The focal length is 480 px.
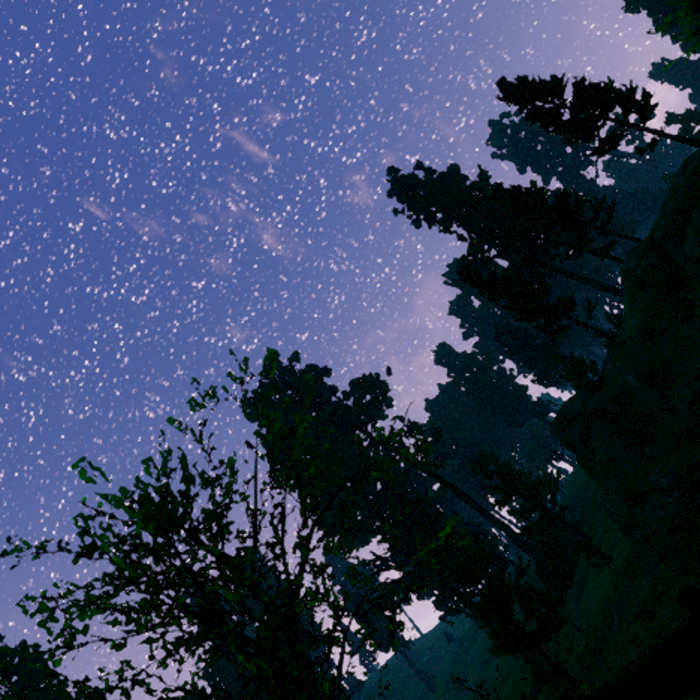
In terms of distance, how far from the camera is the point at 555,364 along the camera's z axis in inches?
2207

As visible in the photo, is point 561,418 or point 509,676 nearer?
point 561,418

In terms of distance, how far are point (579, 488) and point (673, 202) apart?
4975 centimetres

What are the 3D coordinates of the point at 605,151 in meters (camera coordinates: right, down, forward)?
(19.44, -15.00, 37.20)

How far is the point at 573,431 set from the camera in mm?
40728

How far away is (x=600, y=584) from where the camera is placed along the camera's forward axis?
4232 cm

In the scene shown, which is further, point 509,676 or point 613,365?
point 509,676

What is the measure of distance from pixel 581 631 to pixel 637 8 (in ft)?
301

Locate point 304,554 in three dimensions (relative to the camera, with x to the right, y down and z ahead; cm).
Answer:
(-97, 438, 1004)

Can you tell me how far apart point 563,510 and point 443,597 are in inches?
843

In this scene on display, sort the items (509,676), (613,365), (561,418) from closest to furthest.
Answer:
(613,365) < (561,418) < (509,676)

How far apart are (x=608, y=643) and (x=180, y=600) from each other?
35509mm

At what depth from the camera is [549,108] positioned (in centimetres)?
3772

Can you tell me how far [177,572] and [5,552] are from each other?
155 inches

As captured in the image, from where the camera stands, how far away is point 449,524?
14.9 metres

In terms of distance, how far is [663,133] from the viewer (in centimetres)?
3443

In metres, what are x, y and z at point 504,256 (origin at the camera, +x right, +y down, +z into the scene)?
(20.41, -12.16, 63.70)

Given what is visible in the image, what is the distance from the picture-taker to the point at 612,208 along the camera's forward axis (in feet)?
139

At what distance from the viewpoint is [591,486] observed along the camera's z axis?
208 feet

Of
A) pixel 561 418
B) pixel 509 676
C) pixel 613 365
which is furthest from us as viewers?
pixel 509 676

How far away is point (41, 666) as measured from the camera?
1012 cm

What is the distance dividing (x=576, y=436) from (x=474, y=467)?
23.6 metres
